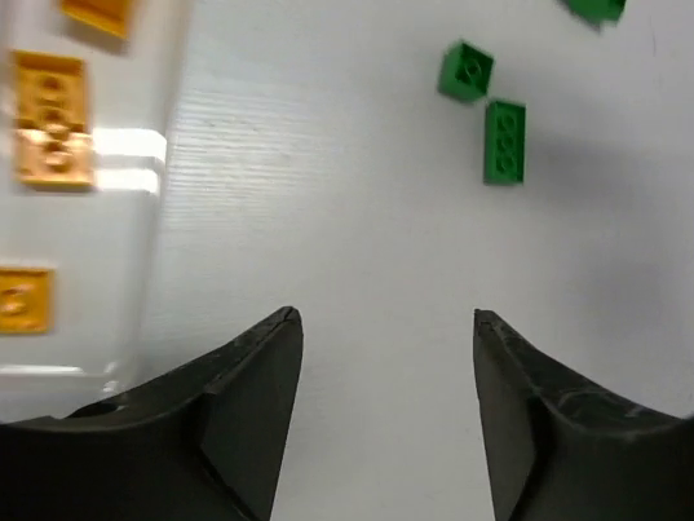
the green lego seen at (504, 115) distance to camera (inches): 15.7
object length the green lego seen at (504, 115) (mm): 66
